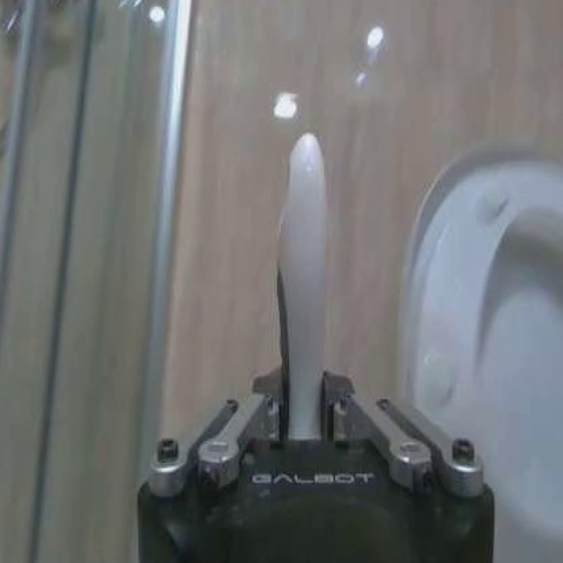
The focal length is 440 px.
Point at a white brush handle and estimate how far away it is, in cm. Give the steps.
Position in the image: (303, 221)
Edge pixels: (280, 286), (324, 287)
Size in pixels = √((324 − 280)² + (287 − 286)²) = 44 px
True size ≈ 1.7 cm
Depth = focal length × true size / size in pixels = 440 × 1.7 / 44 = 17.0 cm
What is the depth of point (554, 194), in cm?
62.2
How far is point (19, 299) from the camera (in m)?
0.497
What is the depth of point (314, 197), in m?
0.174
